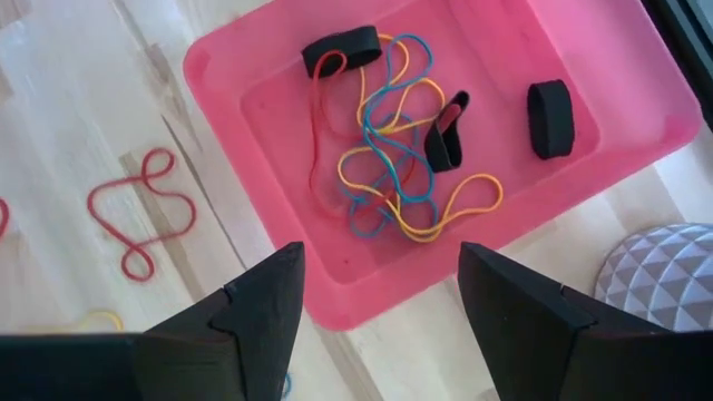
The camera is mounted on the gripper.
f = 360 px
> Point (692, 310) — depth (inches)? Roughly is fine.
7
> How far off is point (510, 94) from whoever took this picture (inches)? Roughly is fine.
11
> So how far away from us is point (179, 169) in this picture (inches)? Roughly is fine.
11
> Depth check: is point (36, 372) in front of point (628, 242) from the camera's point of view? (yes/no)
yes
